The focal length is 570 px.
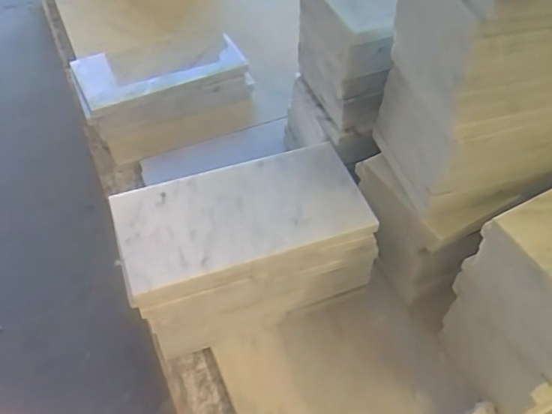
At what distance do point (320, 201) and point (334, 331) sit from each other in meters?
0.105

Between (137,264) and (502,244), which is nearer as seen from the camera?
(502,244)

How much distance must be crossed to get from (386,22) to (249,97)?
0.751ft

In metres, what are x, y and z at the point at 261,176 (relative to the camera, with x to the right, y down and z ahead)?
(-0.010, -0.020, 0.374)

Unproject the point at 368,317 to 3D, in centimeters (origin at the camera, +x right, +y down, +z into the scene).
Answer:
(6.8, 8.1, 41.5)

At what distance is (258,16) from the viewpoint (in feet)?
1.997

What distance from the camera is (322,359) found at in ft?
1.281

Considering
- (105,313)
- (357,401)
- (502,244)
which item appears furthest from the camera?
(105,313)

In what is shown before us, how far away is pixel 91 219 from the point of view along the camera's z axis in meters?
1.507

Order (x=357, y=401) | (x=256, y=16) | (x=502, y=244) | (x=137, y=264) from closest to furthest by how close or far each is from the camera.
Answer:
(x=502, y=244) → (x=137, y=264) → (x=357, y=401) → (x=256, y=16)

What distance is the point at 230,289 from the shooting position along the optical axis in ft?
1.142

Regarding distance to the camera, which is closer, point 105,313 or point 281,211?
point 281,211

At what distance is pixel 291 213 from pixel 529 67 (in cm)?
15.5

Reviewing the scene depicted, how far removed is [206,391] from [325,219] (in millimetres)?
147

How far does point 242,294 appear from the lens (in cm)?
35.7

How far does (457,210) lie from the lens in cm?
34.8

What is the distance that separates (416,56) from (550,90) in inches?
2.86

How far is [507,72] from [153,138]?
359 mm

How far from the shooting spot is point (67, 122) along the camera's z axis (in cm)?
169.7

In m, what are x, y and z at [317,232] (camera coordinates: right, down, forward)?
(0.025, 0.015, 0.344)

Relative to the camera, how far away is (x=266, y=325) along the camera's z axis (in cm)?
40.1

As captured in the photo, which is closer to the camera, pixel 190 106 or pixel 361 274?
pixel 361 274

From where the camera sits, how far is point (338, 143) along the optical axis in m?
0.411
